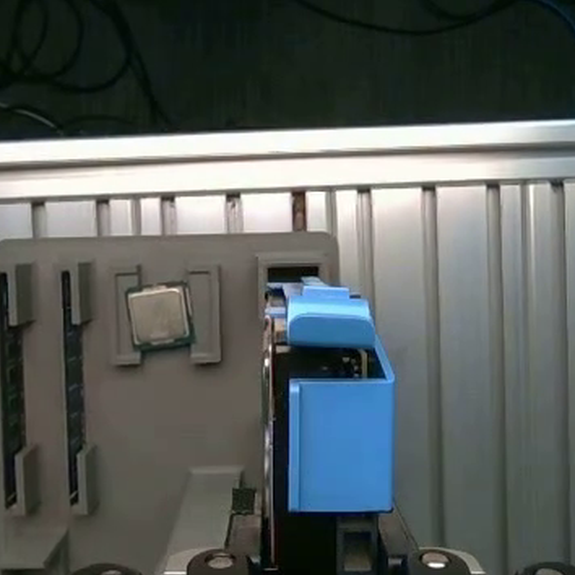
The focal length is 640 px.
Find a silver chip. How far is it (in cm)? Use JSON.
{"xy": [156, 317], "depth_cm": 37.4}
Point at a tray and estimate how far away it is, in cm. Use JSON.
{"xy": [189, 436], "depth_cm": 38.9}
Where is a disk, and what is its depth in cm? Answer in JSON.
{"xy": [337, 411], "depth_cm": 11.4}
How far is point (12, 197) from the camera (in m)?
0.391
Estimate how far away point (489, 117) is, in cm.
123.0
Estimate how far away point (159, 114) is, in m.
1.216
